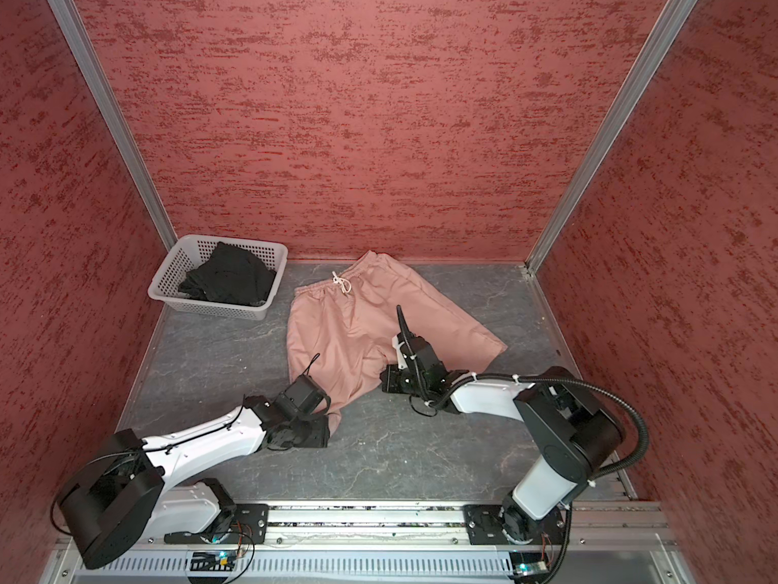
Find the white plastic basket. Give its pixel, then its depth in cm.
(185, 253), 116.0 cm
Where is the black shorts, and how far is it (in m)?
(220, 277), 1.080 m
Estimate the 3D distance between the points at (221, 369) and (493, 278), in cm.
88.7
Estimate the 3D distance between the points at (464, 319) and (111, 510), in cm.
92.5
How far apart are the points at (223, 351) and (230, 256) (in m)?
0.31
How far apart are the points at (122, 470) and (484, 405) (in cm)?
54.1
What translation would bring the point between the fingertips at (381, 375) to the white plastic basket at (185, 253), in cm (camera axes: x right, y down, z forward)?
-59.3, -34.1, 20.6
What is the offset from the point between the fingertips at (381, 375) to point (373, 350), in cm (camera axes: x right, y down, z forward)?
-1.7, -6.0, 3.1
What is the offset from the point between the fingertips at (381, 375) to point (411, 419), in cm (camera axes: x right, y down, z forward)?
6.9, 9.7, -5.1
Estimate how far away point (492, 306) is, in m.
1.13
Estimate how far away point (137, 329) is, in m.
1.03
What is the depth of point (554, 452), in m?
0.49
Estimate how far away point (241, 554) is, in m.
0.71
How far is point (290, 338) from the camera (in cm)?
101.4
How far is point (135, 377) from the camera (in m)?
1.02
